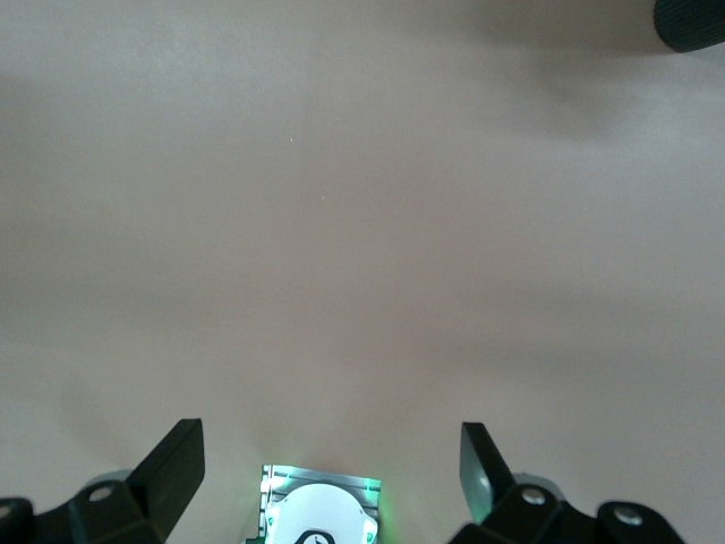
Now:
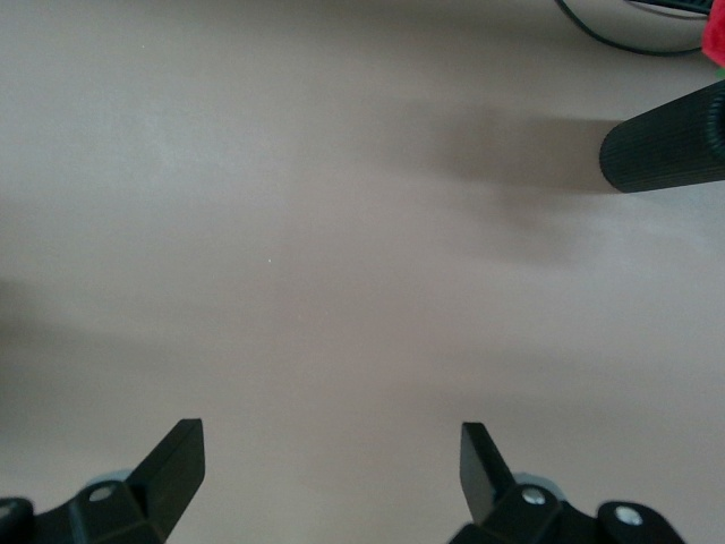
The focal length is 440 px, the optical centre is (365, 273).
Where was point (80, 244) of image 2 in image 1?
[104, 126]
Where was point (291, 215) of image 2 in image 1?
[312, 89]
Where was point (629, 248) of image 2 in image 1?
[677, 118]
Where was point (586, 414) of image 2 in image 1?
[614, 295]
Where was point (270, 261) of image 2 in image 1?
[292, 139]
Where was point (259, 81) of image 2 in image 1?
out of view
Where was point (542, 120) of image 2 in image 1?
out of view
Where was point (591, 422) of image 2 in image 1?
[619, 303]
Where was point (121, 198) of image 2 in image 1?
[139, 76]
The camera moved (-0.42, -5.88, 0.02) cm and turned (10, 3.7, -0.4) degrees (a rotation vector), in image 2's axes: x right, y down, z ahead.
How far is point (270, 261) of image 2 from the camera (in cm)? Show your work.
Same point in image 1: (292, 139)
Lens distortion: small
With the camera's turn undone = (292, 139) rotated by (-10, -3.7, 0.4) degrees = (266, 218)
Shift in y = 218 - 261 = -43 px
Pixels from centre = 218 - 273 = -55 px
Depth = (focal length * move down - pixels from centre * move ahead) / shift = (440 * (-5.88) - (-55) * 0.02) / (-43) = (-2587.2 - (-1.1)) / (-43) = -2586.1 / (-43) = 60.1 cm
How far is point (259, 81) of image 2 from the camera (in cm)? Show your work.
Same point in image 1: out of view, so can't triangulate
Estimated depth: about 56.9 cm
